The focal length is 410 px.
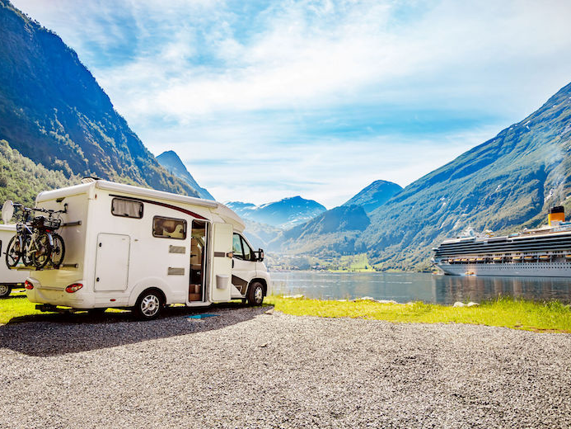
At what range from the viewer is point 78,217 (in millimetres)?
8941

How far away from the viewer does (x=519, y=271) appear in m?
77.0

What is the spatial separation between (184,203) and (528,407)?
8.64 metres

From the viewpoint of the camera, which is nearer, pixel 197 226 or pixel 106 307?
pixel 106 307

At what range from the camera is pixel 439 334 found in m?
7.80

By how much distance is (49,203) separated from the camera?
394 inches

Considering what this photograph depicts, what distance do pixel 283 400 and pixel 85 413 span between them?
1.99 metres

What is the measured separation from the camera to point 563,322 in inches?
359

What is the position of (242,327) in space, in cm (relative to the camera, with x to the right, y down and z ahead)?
(-91, 241, 879)

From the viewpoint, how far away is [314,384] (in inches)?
195

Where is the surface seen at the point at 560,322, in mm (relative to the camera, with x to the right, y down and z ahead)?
(6242, 2460, 9089)

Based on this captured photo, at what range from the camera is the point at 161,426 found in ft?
12.6

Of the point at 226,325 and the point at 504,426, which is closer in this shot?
the point at 504,426

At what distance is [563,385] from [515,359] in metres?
1.14

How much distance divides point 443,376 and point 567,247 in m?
81.2

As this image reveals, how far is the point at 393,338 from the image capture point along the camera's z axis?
738 cm

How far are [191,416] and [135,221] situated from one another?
6302mm

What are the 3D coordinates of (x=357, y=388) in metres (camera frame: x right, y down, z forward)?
(0.85, 2.06, 4.80)

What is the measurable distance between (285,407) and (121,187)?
6.76 meters

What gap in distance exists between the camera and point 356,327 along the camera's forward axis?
8667mm

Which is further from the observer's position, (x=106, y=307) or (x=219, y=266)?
(x=219, y=266)

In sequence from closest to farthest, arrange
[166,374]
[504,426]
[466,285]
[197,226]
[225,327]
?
[504,426] < [166,374] < [225,327] < [197,226] < [466,285]

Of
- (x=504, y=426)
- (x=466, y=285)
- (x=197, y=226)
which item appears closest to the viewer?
(x=504, y=426)
